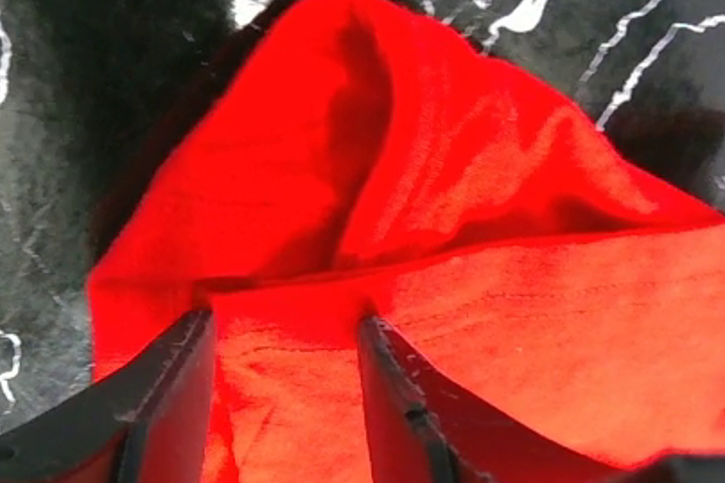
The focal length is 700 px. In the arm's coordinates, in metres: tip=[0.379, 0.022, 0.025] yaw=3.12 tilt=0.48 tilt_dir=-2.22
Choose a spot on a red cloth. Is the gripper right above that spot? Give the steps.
Red cloth: at (377, 167)
Spot straight below the gripper: (285, 334)
Offset right in the picture ≈ 0.014 m
Offset up in the picture ≈ 0.040 m
Picture right, in the arm's axes = (cos(yaw), sin(yaw)) = (cos(3.12), sin(3.12)) = (-1.000, 0.022)
Picture up, in the arm's axes = (-sin(yaw), cos(yaw)) = (-0.022, -1.000)
Move = offset right × picture right + offset up × picture up = 0.014 × (-1.000, 0.022) + 0.040 × (-0.022, -1.000) = (-0.015, -0.040) m
New position = tip + move = (0.379, 0.022) + (-0.015, -0.040) = (0.364, -0.018) m
Length of the move = √((-0.015)² + (-0.040)²) = 0.043 m
Lined up (within 0.02 m)? 0.043 ≥ 0.02, so no
